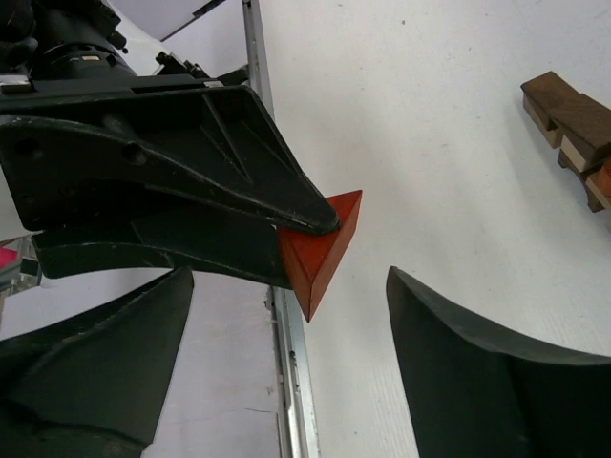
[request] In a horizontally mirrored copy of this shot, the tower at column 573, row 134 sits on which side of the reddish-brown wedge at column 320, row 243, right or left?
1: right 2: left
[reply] 2: left
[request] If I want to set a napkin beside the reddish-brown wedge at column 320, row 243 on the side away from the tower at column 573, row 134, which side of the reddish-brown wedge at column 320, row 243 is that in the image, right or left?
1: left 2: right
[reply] 1: left
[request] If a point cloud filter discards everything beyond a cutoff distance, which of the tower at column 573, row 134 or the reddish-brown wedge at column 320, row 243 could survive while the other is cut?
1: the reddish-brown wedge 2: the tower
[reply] 1: the reddish-brown wedge
